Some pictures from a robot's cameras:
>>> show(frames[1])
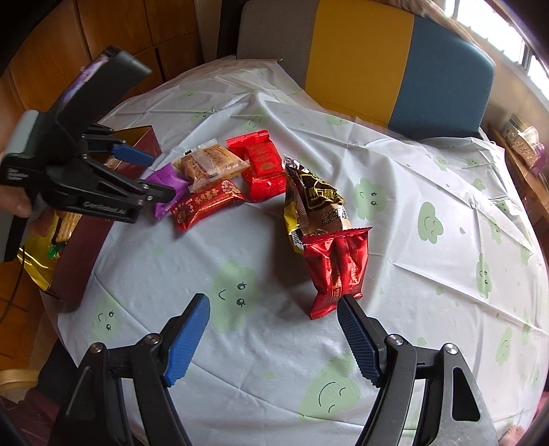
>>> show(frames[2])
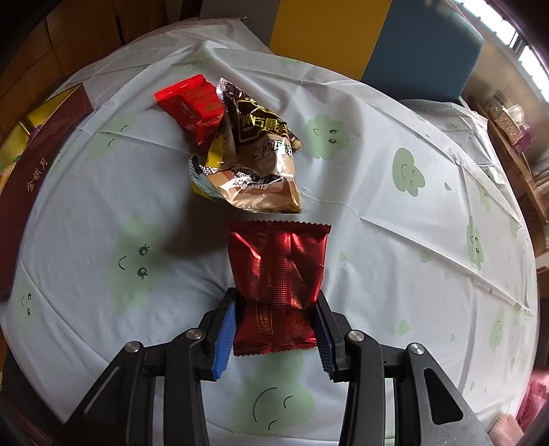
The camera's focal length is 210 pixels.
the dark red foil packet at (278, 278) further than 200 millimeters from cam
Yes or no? No.
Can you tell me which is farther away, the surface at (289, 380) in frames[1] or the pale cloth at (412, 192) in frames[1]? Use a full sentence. Given the surface at (289, 380) in frames[1] and the pale cloth at (412, 192) in frames[1], the farther one from the lens is the pale cloth at (412, 192) in frames[1].
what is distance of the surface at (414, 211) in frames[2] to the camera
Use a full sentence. The surface at (414, 211) in frames[2] lies at roughly 161 millimeters from the camera.
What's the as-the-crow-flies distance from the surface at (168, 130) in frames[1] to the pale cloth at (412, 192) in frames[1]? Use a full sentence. A straight line from the surface at (168, 130) in frames[1] to the pale cloth at (412, 192) in frames[1] would be 416 millimeters long.
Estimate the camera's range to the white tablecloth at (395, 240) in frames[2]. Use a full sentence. The range from the camera to the white tablecloth at (395, 240) in frames[2] is 148 millimeters.
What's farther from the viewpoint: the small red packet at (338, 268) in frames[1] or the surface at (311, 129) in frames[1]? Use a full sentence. Of the small red packet at (338, 268) in frames[1] and the surface at (311, 129) in frames[1], the one farther from the camera is the surface at (311, 129) in frames[1].
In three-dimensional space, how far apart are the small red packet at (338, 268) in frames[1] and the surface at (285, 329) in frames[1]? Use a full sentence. The distance separating the small red packet at (338, 268) in frames[1] and the surface at (285, 329) in frames[1] is roughly 69 millimeters.
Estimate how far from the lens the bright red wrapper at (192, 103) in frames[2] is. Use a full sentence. Seen from the camera, the bright red wrapper at (192, 103) in frames[2] lies at a depth of 154 millimeters.
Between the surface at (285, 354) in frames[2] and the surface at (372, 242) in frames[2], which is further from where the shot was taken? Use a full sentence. Depth comparison of the surface at (372, 242) in frames[2] and the surface at (285, 354) in frames[2]: the farther is the surface at (372, 242) in frames[2].
